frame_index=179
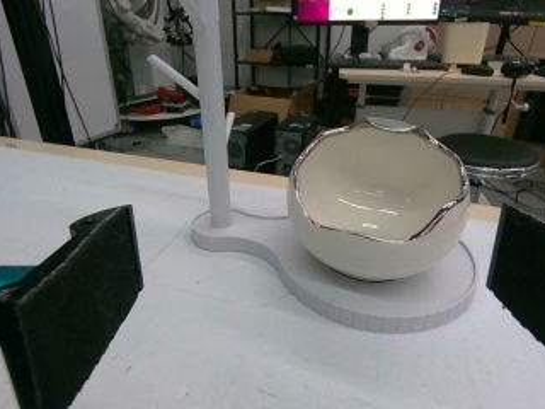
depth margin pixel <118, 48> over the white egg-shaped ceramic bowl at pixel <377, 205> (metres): 2.55
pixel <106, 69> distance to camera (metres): 2.48
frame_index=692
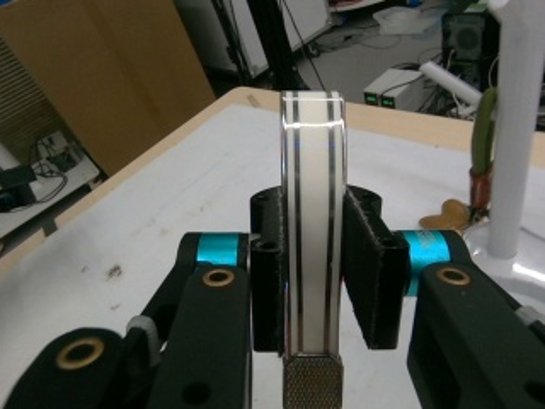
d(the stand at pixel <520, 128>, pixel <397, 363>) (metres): 0.17
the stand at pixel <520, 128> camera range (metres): 0.21
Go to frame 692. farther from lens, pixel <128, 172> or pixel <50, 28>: pixel <50, 28>
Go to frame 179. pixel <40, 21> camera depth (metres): 1.23
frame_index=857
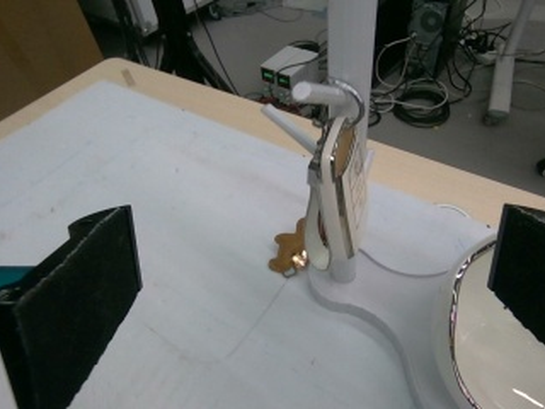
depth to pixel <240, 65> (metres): 1.90
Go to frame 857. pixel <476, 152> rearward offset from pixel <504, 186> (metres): 0.89
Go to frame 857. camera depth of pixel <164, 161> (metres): 0.45
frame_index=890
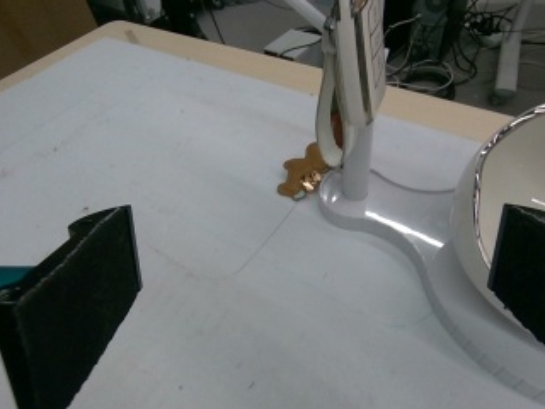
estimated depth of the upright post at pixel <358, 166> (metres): 0.27
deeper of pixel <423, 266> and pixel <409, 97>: pixel <409, 97>
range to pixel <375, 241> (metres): 0.28
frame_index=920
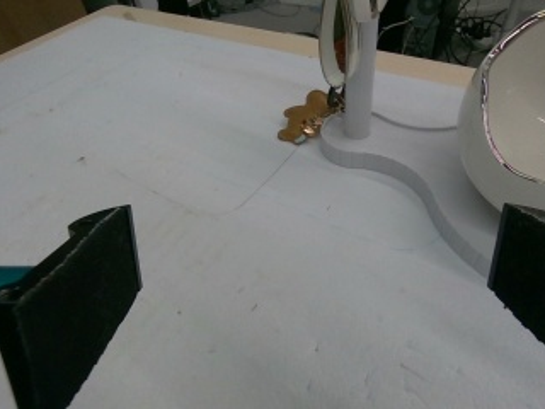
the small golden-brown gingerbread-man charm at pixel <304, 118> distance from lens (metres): 0.32
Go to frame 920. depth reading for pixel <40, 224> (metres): 0.28
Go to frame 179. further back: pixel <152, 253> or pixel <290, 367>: pixel <152, 253>
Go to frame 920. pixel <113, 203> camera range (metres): 0.29
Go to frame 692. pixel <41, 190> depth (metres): 2.01
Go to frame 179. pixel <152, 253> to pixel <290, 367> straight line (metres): 0.17
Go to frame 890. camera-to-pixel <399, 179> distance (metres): 0.32
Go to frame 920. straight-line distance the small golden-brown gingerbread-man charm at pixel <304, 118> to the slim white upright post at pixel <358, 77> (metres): 0.07
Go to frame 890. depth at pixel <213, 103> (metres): 0.43
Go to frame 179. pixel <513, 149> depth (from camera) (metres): 1.19
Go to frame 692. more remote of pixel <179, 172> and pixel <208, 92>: pixel <208, 92>
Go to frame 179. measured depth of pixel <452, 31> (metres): 1.41
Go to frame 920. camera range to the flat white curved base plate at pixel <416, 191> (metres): 0.26
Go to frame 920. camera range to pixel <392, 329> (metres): 0.20
